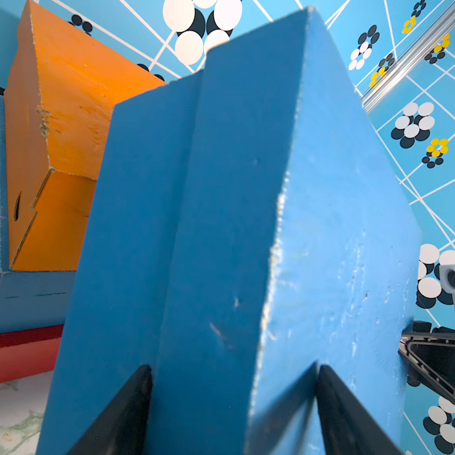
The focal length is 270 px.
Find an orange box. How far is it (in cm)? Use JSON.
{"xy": [70, 79], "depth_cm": 25.4}
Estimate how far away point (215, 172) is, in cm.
8.7
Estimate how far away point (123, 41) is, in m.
0.45
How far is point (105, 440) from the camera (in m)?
0.07
